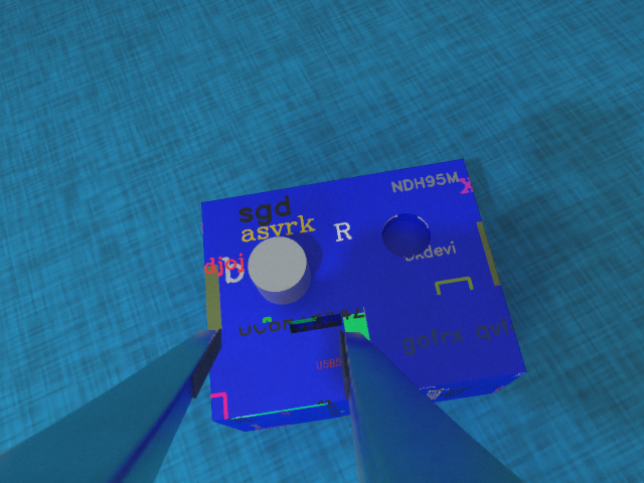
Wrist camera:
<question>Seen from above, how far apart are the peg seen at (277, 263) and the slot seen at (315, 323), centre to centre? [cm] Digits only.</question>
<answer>2.6</answer>
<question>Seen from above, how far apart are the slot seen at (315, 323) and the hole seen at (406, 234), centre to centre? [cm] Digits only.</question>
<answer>5.9</answer>
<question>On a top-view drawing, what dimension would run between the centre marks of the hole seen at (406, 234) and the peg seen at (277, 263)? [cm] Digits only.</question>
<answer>6.0</answer>
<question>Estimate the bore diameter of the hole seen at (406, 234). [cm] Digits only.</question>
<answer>2.2</answer>
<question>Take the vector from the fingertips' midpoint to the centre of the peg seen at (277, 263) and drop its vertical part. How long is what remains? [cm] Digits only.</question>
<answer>4.6</answer>
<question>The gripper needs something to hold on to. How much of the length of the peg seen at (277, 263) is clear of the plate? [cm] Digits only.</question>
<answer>1.8</answer>
